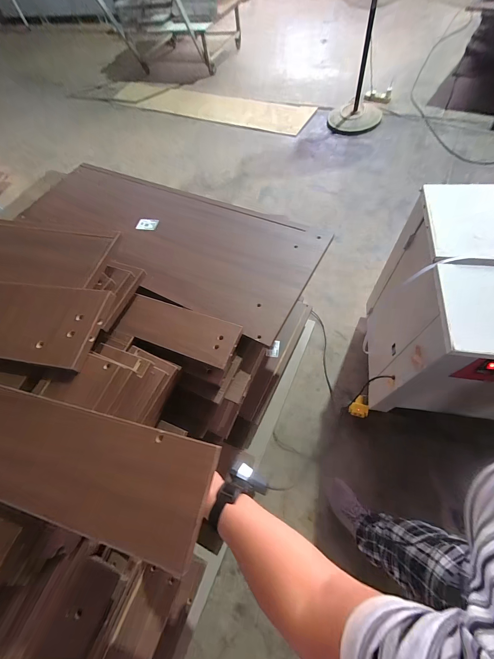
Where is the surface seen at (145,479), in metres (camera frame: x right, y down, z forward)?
(-0.125, 0.185, 0.328)

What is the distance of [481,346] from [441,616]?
569 millimetres

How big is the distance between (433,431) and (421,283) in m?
0.730

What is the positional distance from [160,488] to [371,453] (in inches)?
41.49

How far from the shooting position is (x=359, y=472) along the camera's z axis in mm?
1087

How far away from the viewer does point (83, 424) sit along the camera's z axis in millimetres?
375

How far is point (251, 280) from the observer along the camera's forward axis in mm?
635

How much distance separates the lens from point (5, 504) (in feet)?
1.098

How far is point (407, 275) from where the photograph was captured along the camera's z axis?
921mm

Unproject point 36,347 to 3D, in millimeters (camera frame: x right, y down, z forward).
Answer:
(-349, 29, 440)

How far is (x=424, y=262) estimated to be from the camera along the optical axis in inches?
34.29

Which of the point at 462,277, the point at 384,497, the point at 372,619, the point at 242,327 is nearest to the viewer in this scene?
the point at 372,619

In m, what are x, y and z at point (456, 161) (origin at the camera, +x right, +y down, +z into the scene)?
(1.580, -1.267, 2.004)

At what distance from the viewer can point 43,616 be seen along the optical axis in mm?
427

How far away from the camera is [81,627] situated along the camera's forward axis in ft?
1.466

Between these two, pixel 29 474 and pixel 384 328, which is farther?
pixel 384 328

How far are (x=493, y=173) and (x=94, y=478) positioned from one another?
2.882 m

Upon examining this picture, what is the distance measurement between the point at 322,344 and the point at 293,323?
529 mm

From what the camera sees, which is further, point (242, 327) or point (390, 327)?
point (390, 327)

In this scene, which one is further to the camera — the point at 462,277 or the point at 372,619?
the point at 462,277

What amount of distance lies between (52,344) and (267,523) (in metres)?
0.434

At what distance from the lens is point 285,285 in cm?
62.1

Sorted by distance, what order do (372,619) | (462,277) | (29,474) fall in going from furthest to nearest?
(462,277), (29,474), (372,619)
